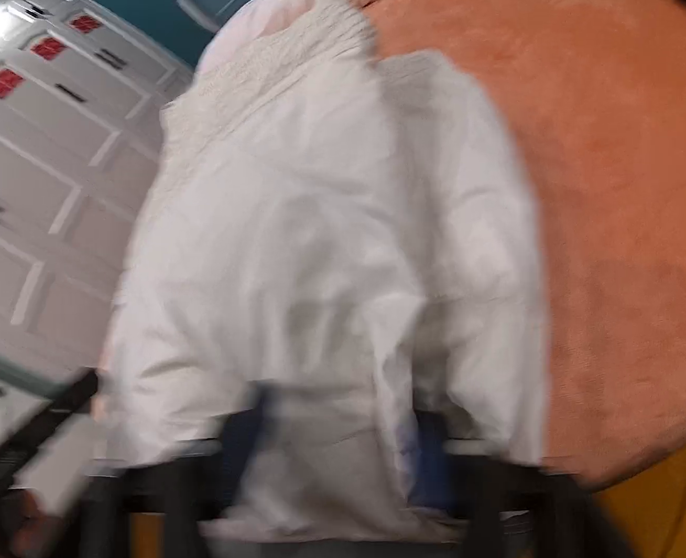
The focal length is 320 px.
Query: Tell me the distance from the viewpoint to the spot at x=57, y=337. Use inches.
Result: Looks like 32.8 in.
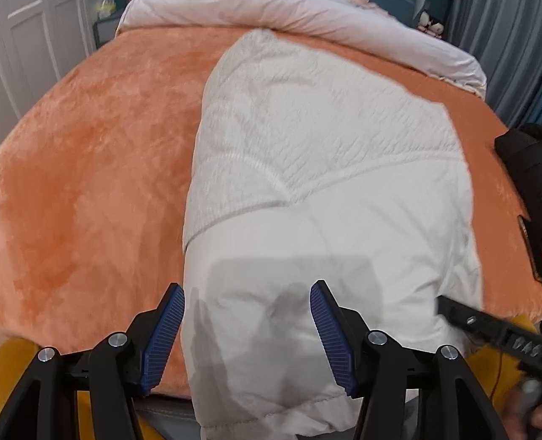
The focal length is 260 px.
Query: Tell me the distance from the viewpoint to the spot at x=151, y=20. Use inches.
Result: Looks like 28.7 in.
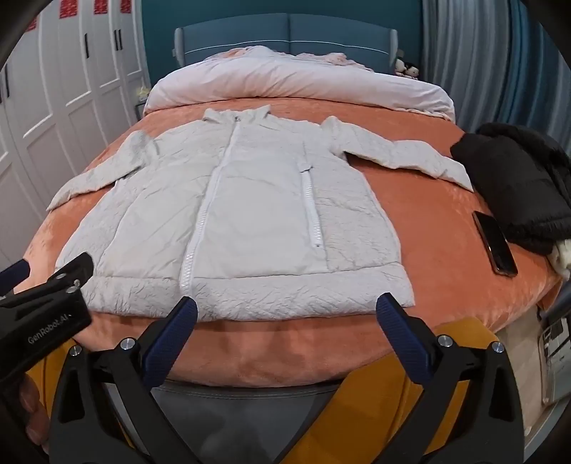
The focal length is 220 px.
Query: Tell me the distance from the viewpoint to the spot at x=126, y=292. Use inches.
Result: Looks like 7.4 in.
